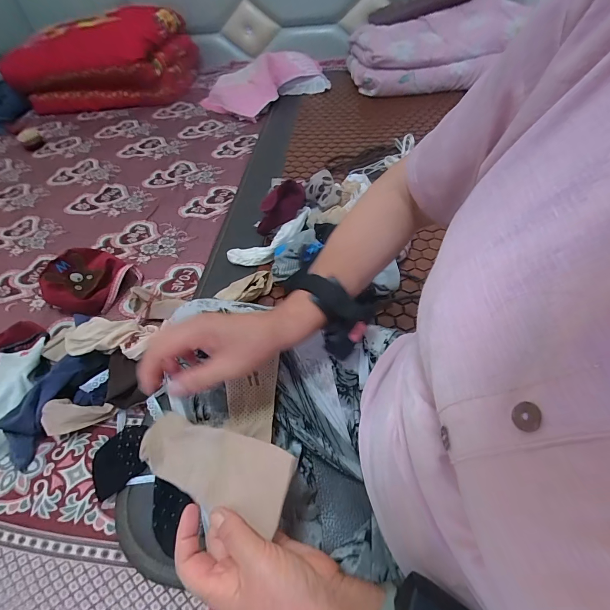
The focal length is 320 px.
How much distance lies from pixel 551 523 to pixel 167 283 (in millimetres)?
691

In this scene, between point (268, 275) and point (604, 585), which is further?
point (268, 275)

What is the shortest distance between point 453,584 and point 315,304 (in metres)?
0.245

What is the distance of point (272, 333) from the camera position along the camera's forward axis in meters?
0.315

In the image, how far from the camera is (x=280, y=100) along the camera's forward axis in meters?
1.219

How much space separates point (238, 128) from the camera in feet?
3.829

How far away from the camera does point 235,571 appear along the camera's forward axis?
0.839 ft

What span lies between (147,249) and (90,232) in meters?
0.205

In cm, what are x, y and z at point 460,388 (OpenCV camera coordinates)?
(8.3, 4.5, 17.4)

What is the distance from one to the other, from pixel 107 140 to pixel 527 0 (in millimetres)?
1524

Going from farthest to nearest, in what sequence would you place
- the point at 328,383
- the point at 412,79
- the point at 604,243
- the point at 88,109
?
the point at 88,109 → the point at 412,79 → the point at 328,383 → the point at 604,243

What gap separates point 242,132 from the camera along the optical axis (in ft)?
3.750

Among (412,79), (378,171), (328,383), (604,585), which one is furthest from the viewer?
(412,79)

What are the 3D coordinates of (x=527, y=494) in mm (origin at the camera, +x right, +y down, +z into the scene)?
(90, 77, 131)

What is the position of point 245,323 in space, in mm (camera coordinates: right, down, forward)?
(-57, 18, 309)

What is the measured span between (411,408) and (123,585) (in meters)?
0.398

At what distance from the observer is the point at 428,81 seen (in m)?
1.137

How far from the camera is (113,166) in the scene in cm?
106.5

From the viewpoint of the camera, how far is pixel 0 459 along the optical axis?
1.505 ft

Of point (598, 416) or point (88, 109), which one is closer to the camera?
point (598, 416)

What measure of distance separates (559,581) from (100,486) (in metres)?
0.486

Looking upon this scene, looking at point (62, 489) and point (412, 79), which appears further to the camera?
point (412, 79)

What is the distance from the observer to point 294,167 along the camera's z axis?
0.919 metres
